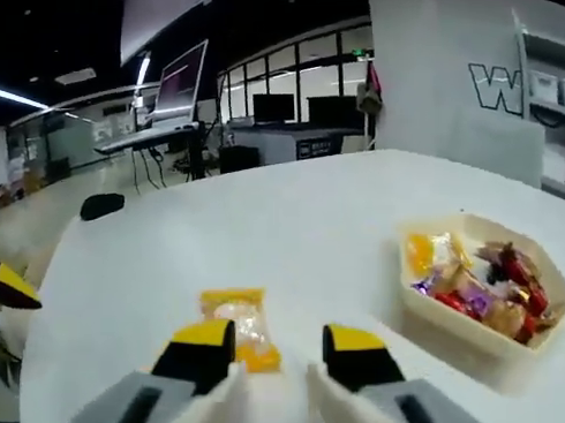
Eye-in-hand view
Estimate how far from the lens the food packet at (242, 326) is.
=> 0.140 m.
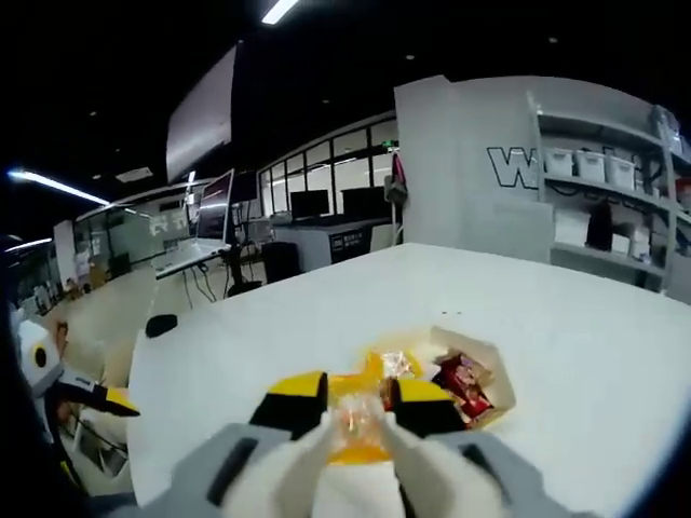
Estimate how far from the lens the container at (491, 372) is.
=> 0.235 m.
